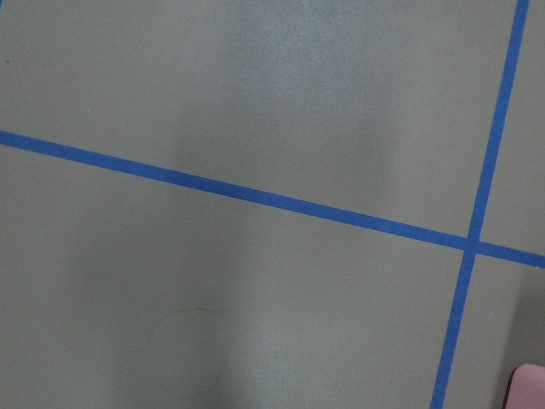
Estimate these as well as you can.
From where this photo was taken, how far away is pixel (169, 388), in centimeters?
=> 29.7
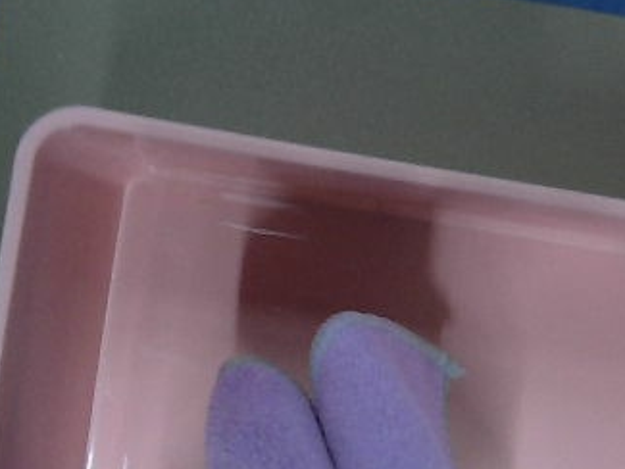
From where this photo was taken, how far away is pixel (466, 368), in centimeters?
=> 31.0
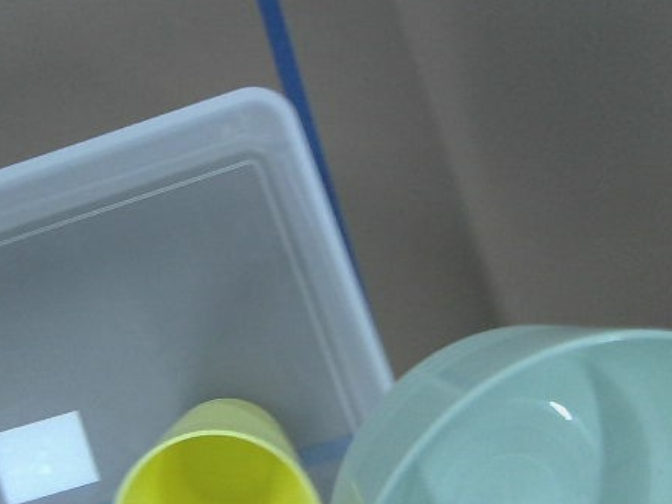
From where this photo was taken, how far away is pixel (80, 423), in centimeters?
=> 33.4
